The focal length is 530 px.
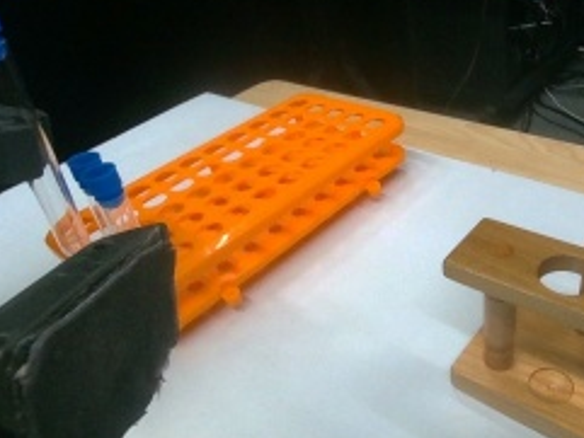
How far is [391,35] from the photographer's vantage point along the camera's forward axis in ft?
5.045

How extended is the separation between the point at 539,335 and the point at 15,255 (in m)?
0.401

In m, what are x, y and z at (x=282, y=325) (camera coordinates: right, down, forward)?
(-0.004, 0.064, 0.321)

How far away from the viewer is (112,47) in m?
1.229

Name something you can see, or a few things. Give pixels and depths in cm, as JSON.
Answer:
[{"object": "orange rack", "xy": [277, 185], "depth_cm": 36.2}]

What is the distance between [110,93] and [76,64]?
0.099m

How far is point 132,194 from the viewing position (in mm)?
399

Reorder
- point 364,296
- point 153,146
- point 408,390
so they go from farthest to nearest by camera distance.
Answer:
point 153,146
point 364,296
point 408,390

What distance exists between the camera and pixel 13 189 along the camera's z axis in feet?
1.838

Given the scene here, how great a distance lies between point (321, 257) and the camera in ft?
1.193

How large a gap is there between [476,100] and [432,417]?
1.502 m

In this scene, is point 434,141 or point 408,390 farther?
point 434,141

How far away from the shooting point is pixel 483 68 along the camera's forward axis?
4.950ft

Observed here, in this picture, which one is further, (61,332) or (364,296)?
(364,296)

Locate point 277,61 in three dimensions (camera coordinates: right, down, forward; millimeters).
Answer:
(-39, -493, 1671)

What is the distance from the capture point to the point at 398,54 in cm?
156.3

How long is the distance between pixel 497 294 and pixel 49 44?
44.68 inches

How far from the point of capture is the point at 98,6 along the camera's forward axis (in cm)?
118.0
